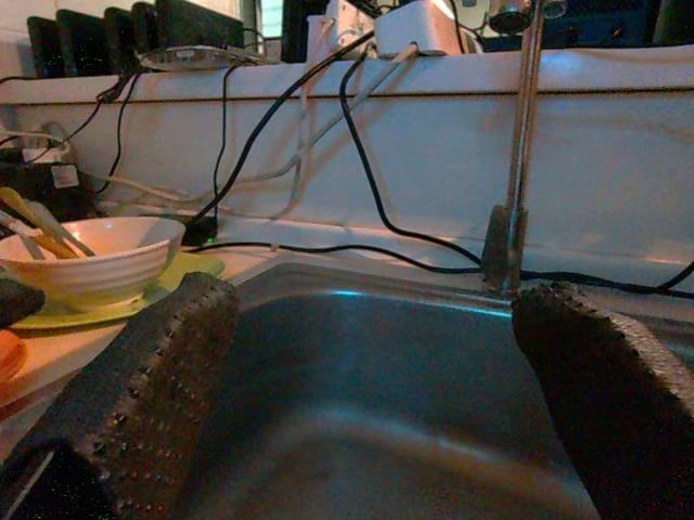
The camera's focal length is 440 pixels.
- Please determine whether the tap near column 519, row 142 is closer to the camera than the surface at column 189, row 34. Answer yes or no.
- yes
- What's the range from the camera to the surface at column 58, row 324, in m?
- About 0.363m.
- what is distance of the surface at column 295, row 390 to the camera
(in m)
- Its depth is about 0.477m.
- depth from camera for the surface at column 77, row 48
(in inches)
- It's roughly 28.6in from the lens.
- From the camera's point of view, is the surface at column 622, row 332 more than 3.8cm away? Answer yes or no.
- yes
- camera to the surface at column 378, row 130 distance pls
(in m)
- The depth is 0.496m.
